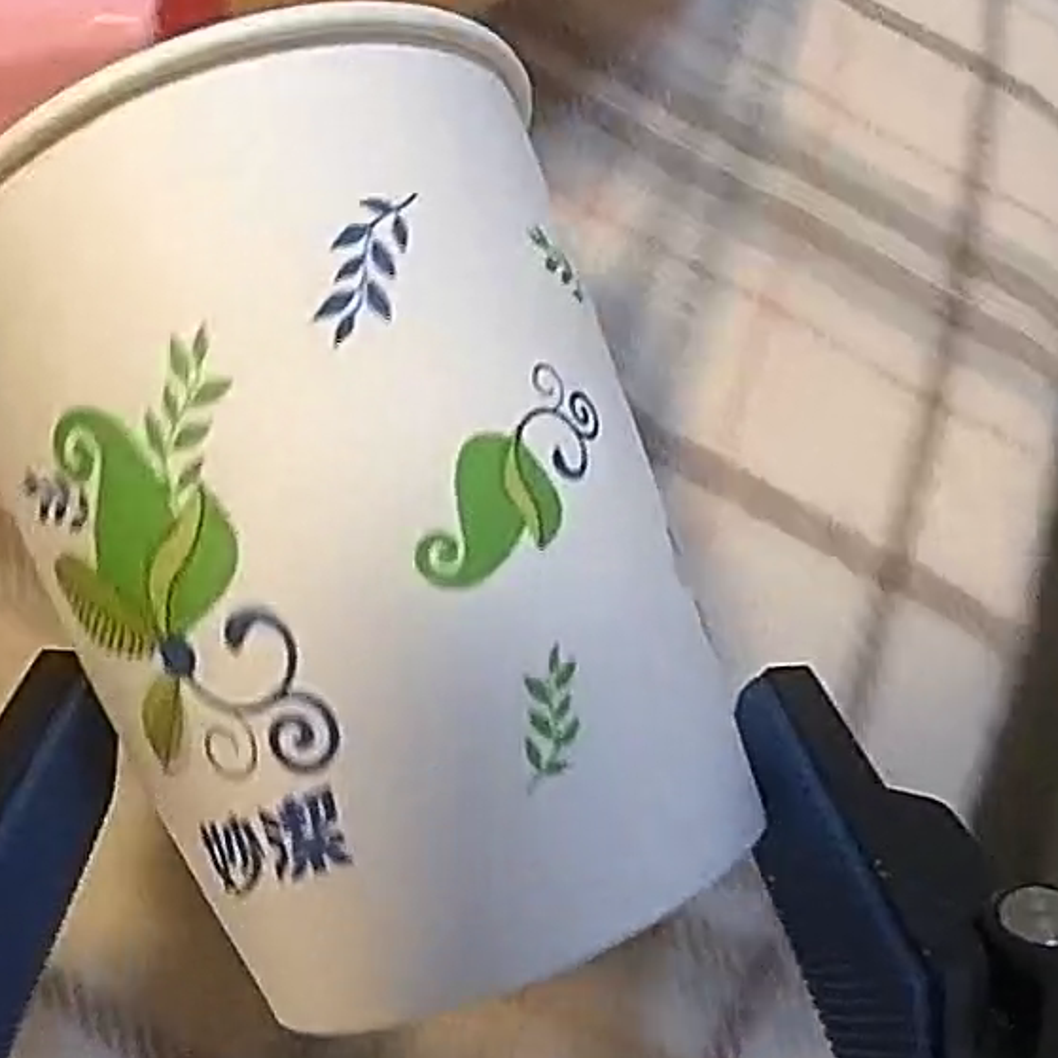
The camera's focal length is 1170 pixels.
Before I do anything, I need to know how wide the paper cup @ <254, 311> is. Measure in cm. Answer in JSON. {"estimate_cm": 5.5}
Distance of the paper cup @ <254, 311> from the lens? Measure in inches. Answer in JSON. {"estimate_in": 3.7}
